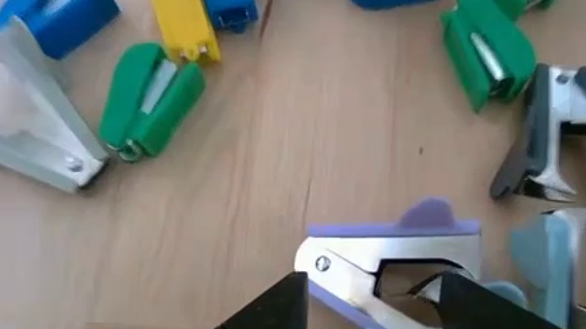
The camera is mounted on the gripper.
Would a 0.97 centimetres advance of the TCP along its approach vector fall short of the lilac remover @ <360, 249>?
A: Yes
B: No
A
How far do you have to raise or lower the gripper, in its own frame, to point straight at the lilac remover @ <360, 249> in cm?
up: 0.3 centimetres
State the lateral offset of the lilac remover @ <360, 249> with respect to the gripper tips. In cm, please.
left: 0.4 centimetres
